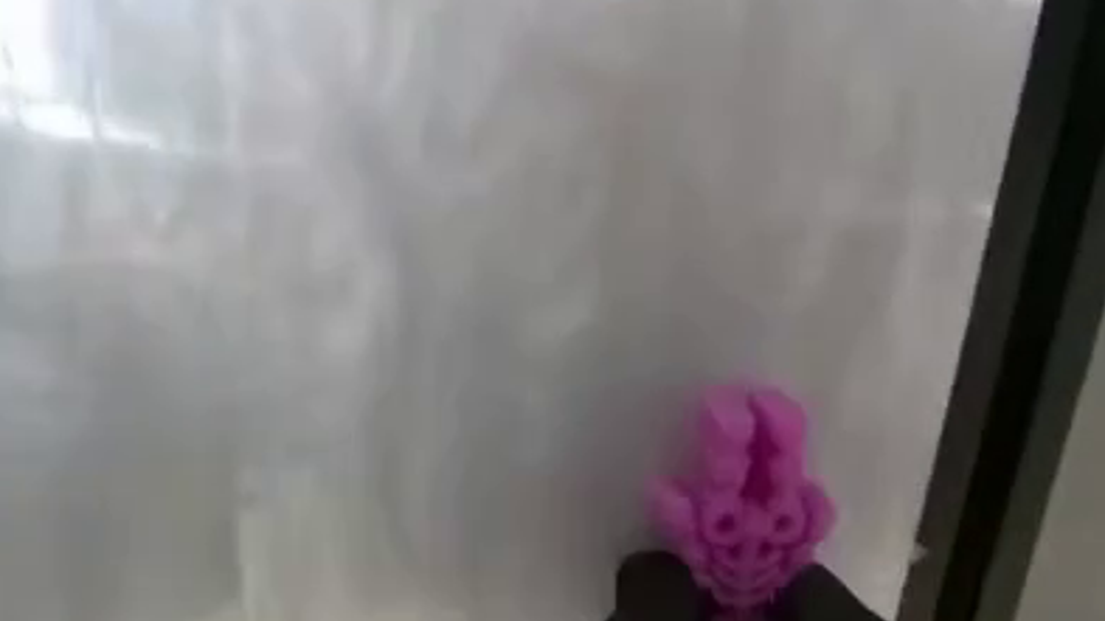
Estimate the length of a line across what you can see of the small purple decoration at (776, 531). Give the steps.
Physical span ≈ 1.8 cm
Edge pixels: (683, 560), (833, 514)
Apparent span = √((833 - 683)² + (560 - 514)²) = 157 px
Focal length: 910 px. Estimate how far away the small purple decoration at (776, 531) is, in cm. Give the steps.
Depth = focal length × physical span / apparent span = 910 × 1.8 / 157 = 10.4 cm
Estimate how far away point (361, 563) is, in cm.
10.5
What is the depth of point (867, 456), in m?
0.119
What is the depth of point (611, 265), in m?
0.099
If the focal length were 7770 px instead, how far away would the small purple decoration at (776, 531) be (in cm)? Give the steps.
Depth = focal length × physical span / apparent span = 7770 × 1.8 / 157 = 89.1 cm
